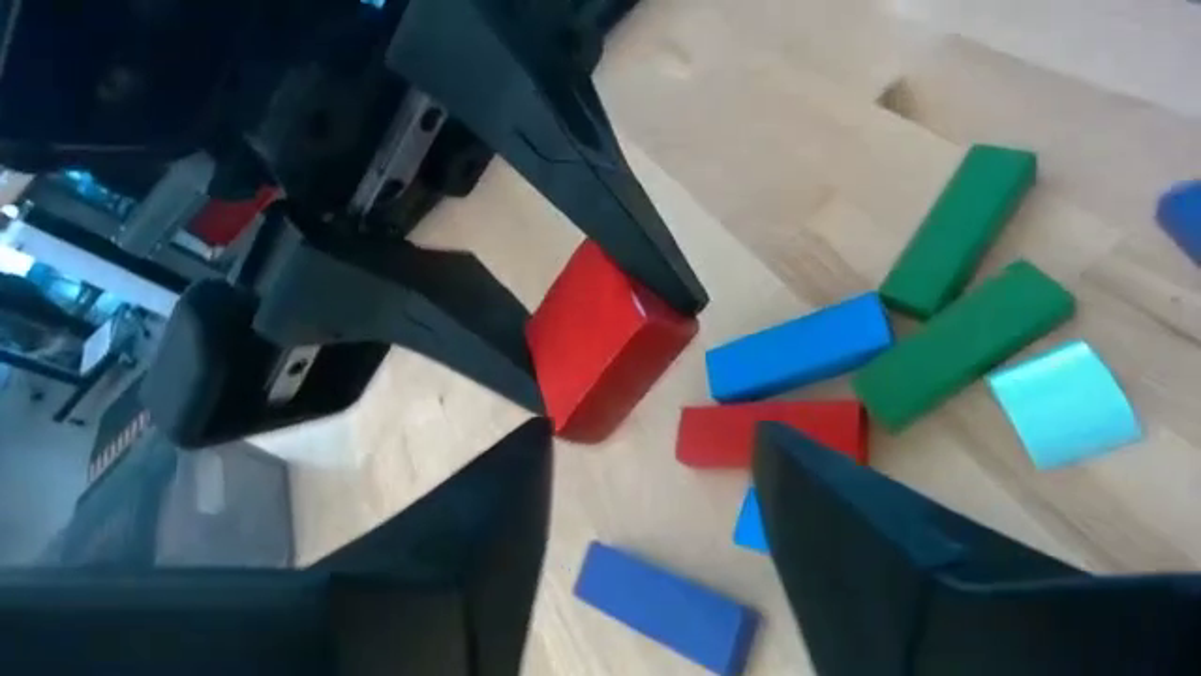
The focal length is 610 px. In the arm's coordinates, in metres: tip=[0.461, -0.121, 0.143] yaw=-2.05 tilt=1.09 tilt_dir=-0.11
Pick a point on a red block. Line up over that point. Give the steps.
Red block: at (605, 342)
Where the gripper would land: (877, 606)
Error right in the image ≈ -0.004 m
Error up in the image ≈ 0.018 m
Image right, in the arm's axes = (cos(yaw), sin(yaw)) = (cos(-2.05), sin(-2.05)) = (-0.461, -0.887)
Image up, in the arm's axes = (-sin(yaw), cos(yaw)) = (0.887, -0.461)
Move = error right · image right + error up · image up = -0.004 · (-0.461, -0.887) + 0.018 · (0.887, -0.461) = (0.018, -0.005) m
Target = tip + move = (0.461, -0.121) + (0.018, -0.005) = (0.479, -0.126) m
Length of the move = √(0.018² + (-0.005)²) = 0.019 m
Lined up to begin with (within 0.02 m)? 0.019 < 0.02, so yes
